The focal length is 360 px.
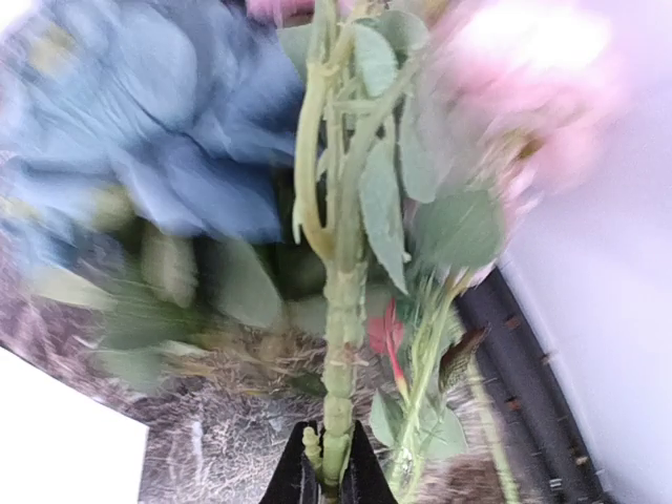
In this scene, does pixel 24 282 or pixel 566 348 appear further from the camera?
pixel 566 348

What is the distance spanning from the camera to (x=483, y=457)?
0.563ft

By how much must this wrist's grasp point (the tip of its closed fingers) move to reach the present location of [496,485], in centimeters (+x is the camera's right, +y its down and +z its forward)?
(10.2, 8.9, 7.5)

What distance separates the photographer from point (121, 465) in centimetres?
16.8

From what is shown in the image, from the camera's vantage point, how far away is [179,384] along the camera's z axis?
0.574 ft

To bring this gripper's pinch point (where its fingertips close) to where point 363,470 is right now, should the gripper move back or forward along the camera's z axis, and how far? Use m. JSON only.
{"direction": "back", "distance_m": 0.027}

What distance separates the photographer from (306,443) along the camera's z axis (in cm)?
7.7

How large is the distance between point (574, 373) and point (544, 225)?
0.119 meters

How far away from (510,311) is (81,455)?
11.87 inches

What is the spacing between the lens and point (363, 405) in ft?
0.503

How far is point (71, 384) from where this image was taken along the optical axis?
0.173 m

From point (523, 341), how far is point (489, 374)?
0.172ft

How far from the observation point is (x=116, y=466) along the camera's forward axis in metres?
0.167

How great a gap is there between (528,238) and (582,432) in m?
0.166

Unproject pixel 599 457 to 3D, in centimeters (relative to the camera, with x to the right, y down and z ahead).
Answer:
(22.0, 16.5, 19.9)

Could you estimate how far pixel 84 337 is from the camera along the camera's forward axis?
0.176 metres

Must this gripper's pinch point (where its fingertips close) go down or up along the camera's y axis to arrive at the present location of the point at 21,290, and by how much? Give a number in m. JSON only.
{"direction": "up", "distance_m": 0.027}

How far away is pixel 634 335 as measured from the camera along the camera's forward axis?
14.2 cm

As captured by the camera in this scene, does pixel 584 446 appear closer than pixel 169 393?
No

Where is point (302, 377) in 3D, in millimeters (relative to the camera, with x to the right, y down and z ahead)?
(-12, 63, 174)

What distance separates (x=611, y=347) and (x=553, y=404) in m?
0.073

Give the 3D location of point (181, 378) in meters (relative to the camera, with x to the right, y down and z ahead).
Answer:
(-0.079, 0.068, 0.176)

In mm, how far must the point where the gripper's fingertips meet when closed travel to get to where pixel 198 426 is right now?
114

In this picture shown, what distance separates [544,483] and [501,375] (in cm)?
9.3
